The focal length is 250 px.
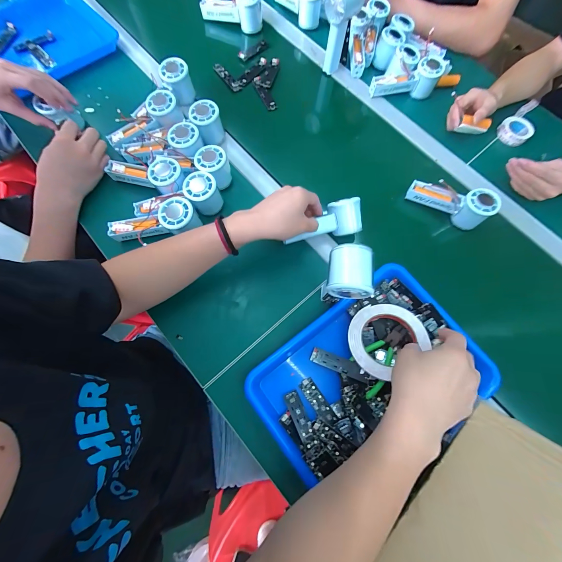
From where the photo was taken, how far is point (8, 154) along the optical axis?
2.627ft

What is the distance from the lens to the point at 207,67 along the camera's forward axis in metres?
1.311

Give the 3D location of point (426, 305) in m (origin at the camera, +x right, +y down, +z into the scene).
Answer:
(0.245, 0.040, 0.416)

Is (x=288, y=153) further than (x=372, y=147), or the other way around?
(x=288, y=153)

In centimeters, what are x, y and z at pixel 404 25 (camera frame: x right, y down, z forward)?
(29.2, -60.2, 58.4)

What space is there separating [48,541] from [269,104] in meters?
0.712

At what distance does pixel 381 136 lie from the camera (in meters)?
0.655

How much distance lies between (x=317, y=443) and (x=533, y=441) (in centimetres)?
24.3

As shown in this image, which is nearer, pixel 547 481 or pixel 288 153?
pixel 547 481

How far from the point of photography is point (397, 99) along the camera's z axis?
0.607m

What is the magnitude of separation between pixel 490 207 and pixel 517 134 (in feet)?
0.957

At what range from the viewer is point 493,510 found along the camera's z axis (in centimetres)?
24.5

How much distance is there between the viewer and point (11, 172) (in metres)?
0.893

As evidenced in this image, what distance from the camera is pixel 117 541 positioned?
7.97 inches

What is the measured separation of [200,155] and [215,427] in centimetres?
52.3

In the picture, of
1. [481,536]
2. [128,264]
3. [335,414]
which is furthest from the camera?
[335,414]

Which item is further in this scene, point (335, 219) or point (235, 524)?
point (235, 524)

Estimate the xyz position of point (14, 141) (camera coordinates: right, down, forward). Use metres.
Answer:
(-0.846, -0.444, 0.786)

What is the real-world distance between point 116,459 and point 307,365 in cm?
25.8

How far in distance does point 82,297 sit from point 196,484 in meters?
0.398

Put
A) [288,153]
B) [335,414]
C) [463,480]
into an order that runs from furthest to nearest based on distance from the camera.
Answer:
[288,153] > [335,414] > [463,480]

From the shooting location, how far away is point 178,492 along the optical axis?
0.410 metres

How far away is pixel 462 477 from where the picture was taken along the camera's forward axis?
0.874 feet
